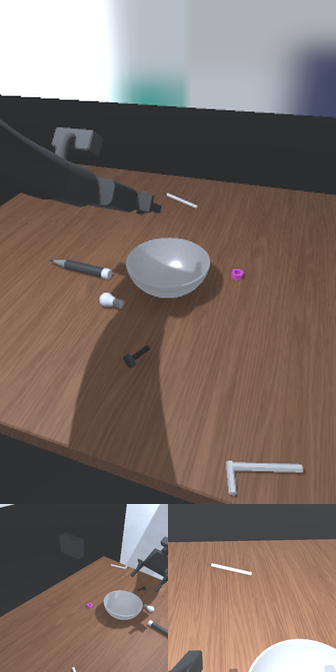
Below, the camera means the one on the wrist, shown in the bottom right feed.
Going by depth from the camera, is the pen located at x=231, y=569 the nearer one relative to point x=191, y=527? yes
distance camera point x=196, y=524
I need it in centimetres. 273.7
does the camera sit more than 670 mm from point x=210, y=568 no
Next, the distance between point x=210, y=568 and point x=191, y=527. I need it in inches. 93.7
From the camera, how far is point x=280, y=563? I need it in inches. 19.9
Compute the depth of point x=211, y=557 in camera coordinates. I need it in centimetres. 51.6
